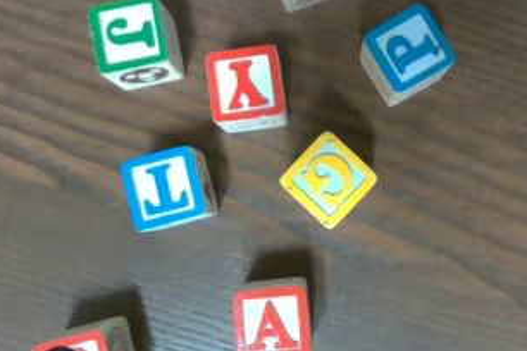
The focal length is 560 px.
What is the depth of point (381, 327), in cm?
25.9
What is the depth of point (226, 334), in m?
0.26
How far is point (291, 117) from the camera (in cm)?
26.4
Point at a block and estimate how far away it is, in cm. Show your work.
Location: (329, 179)
Opposite edges: (303, 155), (355, 205)
Apparent span = √((355 - 303)² + (205 - 155)²) = 72 px
True span ≈ 3.0 cm
Distance from the camera = focal length × true span / apparent span = 560 × 3.0 / 72 = 23.3 cm
